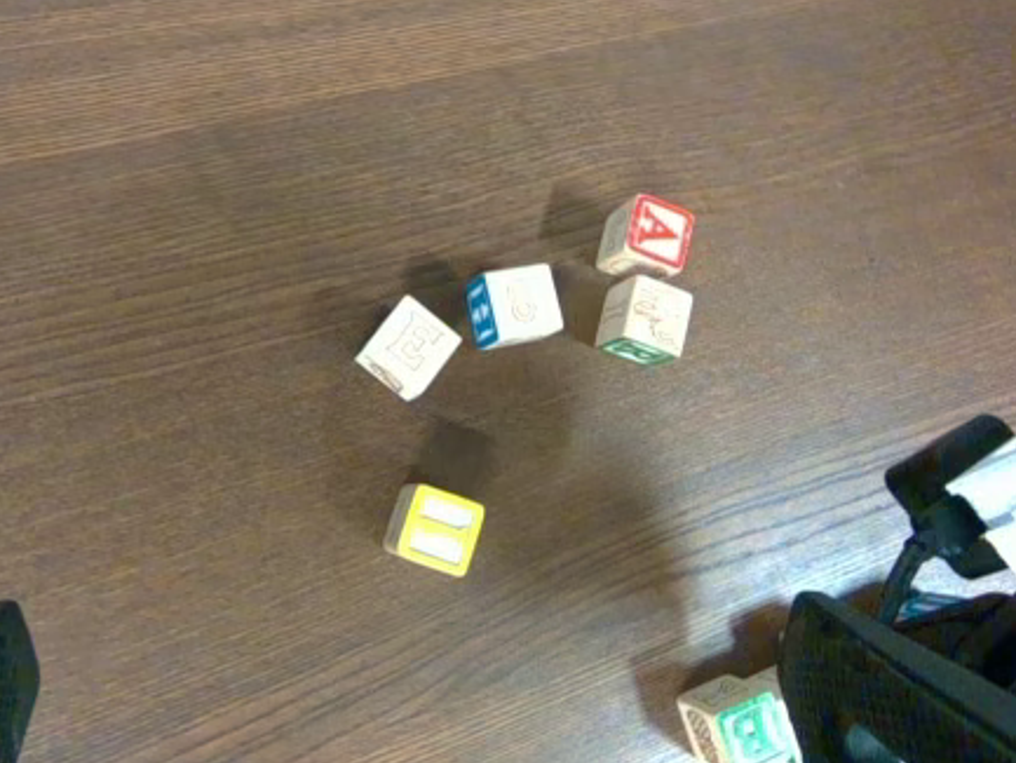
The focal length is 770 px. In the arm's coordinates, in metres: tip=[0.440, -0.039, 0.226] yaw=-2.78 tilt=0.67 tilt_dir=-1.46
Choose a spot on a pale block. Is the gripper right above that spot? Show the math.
Pale block: at (648, 228)
Spot straight below the gripper: (298, 552)
Gap right in the image ≈ 0.152 m
Gap up in the image ≈ 0.147 m
Image right, in the arm's axes = (cos(yaw), sin(yaw)) = (cos(-2.78), sin(-2.78)) = (-0.935, -0.354)
Image up, in the arm's axes = (-sin(yaw), cos(yaw)) = (0.354, -0.935)
Move = gap right × image right + gap up × image up = 0.152 × (-0.935, -0.354) + 0.147 × (0.354, -0.935) = (-0.090, -0.191) m
New position = tip + move = (0.440, -0.039) + (-0.090, -0.191) = (0.350, -0.230) m
Length of the move = √((-0.090)² + (-0.191)²) = 0.211 m
Lined up (within 0.02 m)? 0.211 ≥ 0.02, so no
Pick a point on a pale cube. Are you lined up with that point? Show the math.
Pale cube: at (414, 343)
Spot straight below the gripper: (298, 552)
Gap right in the image ≈ 0.042 m
Gap up in the image ≈ 0.086 m
Image right, in the arm's axes = (cos(yaw), sin(yaw)) = (cos(-2.78), sin(-2.78)) = (-0.935, -0.354)
Image up, in the arm's axes = (-sin(yaw), cos(yaw)) = (0.354, -0.935)
Move = gap right × image right + gap up × image up = 0.042 × (-0.935, -0.354) + 0.086 × (0.354, -0.935) = (-0.009, -0.095) m
New position = tip + move = (0.440, -0.039) + (-0.009, -0.095) = (0.431, -0.134) m
Length of the move = √((-0.009)² + (-0.095)²) = 0.095 m
Lined up (within 0.02 m)? 0.095 ≥ 0.02, so no
